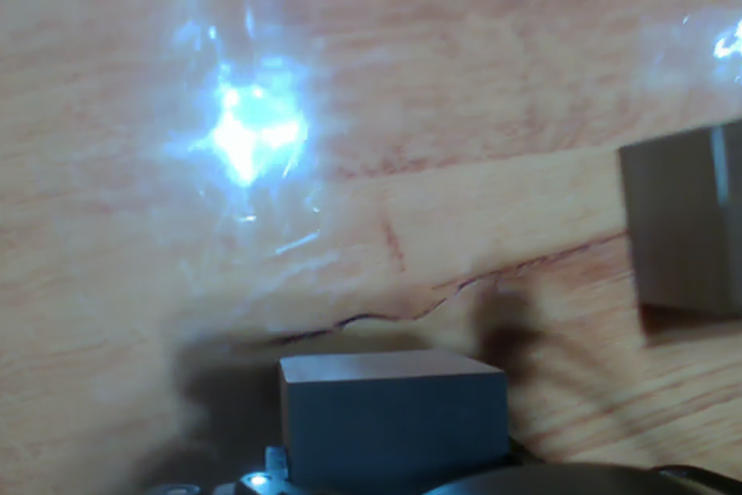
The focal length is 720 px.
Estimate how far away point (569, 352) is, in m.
0.284
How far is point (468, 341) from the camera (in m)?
0.282
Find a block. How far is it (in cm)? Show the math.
Position in the image: (693, 172)
Edge pixels: (692, 129), (692, 311)
Span in pixels = 311 - 129 = 182 px
Physical span ~ 6.2 cm
Depth = focal length * physical span / span in pixels = 720 * 6.2 / 182 = 24.5 cm
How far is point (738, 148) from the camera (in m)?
0.213
